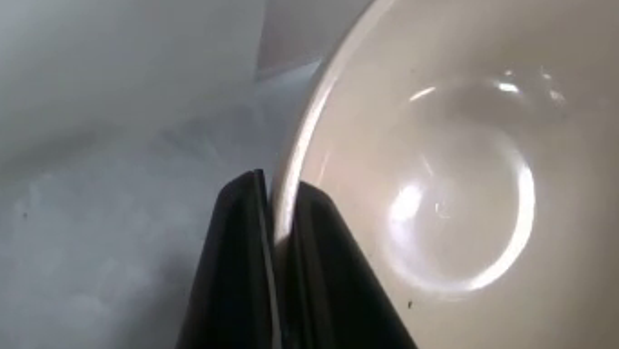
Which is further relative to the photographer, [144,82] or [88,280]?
[88,280]

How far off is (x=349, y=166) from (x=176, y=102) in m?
0.409

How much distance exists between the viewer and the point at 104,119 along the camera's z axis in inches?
19.37

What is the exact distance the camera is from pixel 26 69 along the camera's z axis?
0.352 metres

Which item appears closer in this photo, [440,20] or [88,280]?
[440,20]

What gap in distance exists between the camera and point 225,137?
0.709 m

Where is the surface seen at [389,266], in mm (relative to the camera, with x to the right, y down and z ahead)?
(22, 26, 170)

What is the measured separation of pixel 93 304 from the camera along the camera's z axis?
651mm

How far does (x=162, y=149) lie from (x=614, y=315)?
585 millimetres

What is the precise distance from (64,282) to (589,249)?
60.2 cm

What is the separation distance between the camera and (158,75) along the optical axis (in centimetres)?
45.8

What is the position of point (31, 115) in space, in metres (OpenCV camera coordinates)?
(-0.207, -0.045, 0.422)

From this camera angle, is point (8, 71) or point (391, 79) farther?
point (8, 71)

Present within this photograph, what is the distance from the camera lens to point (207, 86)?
532mm

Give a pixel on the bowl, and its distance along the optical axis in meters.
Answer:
(541, 219), 0.179 meters

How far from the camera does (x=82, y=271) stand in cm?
65.3

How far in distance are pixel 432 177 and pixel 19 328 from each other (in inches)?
24.13

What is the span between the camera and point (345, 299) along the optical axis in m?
0.084
